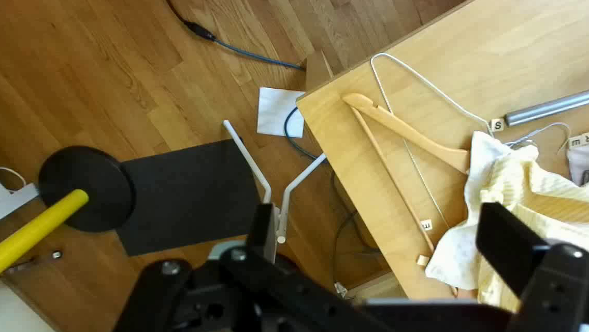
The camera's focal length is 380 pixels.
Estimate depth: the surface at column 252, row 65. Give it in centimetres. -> Roughly 130.0 centimetres.
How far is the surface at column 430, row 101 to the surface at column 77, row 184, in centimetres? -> Roughly 139.6 centimetres.
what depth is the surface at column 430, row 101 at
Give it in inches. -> Roughly 22.3 inches.
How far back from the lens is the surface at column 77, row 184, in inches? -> Roughly 58.6 inches.
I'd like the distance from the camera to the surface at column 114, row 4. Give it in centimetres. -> Roughly 125.1 centimetres.
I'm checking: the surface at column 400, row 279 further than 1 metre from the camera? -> No.
